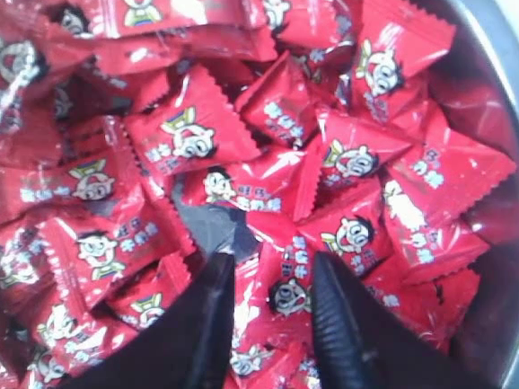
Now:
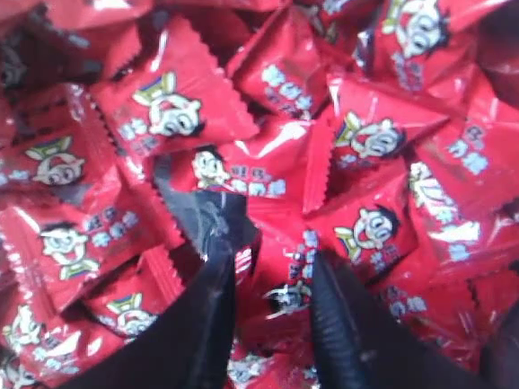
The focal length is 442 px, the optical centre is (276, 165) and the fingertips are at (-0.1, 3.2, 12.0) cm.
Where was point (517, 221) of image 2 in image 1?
[473, 230]
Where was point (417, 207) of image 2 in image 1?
[392, 218]
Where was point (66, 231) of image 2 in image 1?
[99, 238]
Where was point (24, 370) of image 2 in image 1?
[55, 364]
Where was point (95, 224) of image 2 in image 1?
[123, 232]
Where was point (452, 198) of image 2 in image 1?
[418, 210]
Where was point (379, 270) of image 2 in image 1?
[359, 272]
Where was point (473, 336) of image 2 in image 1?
[441, 328]
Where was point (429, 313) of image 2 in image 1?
[402, 308]
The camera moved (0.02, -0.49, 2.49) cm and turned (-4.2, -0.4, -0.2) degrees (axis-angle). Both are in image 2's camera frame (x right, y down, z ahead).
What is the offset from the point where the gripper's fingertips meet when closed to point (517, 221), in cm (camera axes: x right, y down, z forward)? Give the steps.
In image 1: (473, 230)
Lens distortion: small
Corrected for the turn = (473, 230) rotated by (4.2, 0.4, 0.2) degrees = (475, 198)
Disparity in x = 475 − 517 = -42 px
Pixels from centre = 475 − 276 = 199 px
Depth = (focal length × move right − pixels from centre × move ahead) ÷ disparity = (442 × 0.02 − 199 × 2.49) ÷ (-42) = (8.84 − 495.51) ÷ (-42) = -486.67 ÷ (-42) = 11.6 cm
Right of the camera = (x − centre x) × depth ÷ focal length = (517 − 276) × 11.6 ÷ 442 = 6.3 cm
Down from the camera = (y − centre y) × depth ÷ focal length = (221 − 165) × 11.6 ÷ 442 = 1.5 cm
From the fingertips = (right, down, depth) − fingertips = (6.3, 1.5, 11.6) − (-0.1, 3.2, 12.0) = (6.4, -1.7, -0.4) cm
If I closed now, would that point be between the fingertips? no
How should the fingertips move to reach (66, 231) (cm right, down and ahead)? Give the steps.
In image 1: (99, 238)
Lens distortion: small
Corrected for the turn = (99, 238) rotated by (4.2, 0.4, 0.2) degrees = (104, 204)
Disparity in x = 104 − 66 = 38 px
Pixels from centre = 104 − 276 = -172 px
Depth = (focal length × move right − pixels from centre × move ahead) ÷ disparity = (442 × 0.02 − (-172) × 2.49) ÷ 38 = (8.84 − (-428.28)) ÷ 38 = 437.12 ÷ 38 = 11.5 cm
Right of the camera = (x − centre x) × depth ÷ focal length = (66 − 276) × 11.5 ÷ 442 = -5.5 cm
Down from the camera = (y − centre y) × depth ÷ focal length = (231 − 165) × 11.5 ÷ 442 = 1.7 cm
From the fingertips = (right, down, depth) − fingertips = (-5.5, 1.7, 11.5) − (-0.1, 3.2, 12.0) = (-5.4, -1.5, -0.5) cm
If I closed now, would that point be between the fingertips? no
